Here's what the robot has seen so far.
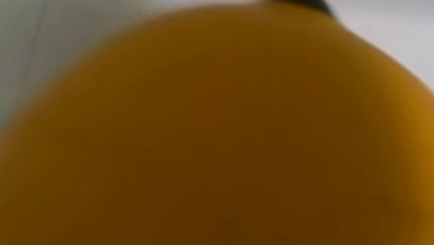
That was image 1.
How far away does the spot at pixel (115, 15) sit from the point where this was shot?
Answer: Estimated at 7.6 inches.
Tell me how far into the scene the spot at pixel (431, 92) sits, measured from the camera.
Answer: Estimated at 7.1 inches.
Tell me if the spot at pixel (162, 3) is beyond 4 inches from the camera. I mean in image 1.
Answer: Yes
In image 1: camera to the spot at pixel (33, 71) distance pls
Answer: Its depth is about 7.4 inches.
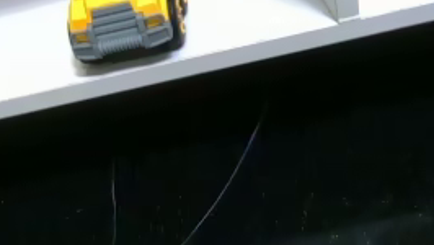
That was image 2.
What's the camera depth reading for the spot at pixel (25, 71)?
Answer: Estimated at 12.9 inches.
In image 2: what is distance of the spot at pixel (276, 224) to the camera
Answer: The spot at pixel (276, 224) sits about 12.2 inches away.
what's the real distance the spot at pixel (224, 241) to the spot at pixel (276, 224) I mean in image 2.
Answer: The distance is about 1.2 inches.
